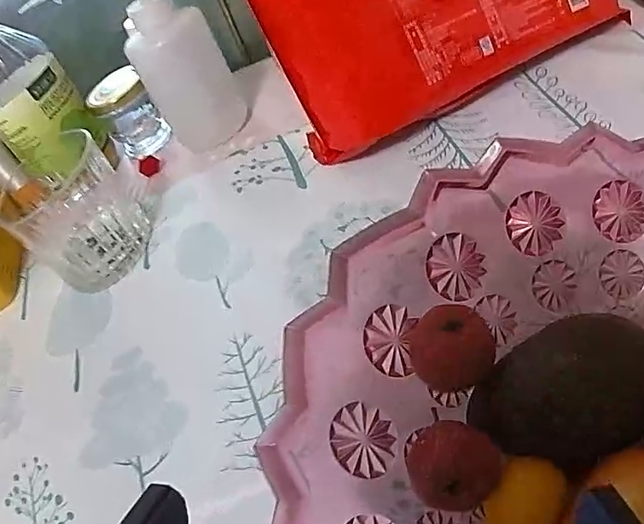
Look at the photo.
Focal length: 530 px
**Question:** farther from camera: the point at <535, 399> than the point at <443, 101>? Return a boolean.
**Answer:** False

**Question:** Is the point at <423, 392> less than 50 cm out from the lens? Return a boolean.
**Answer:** True

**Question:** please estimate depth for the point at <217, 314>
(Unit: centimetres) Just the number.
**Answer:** 30.0

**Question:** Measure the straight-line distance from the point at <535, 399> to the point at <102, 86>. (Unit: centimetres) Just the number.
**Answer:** 39.9

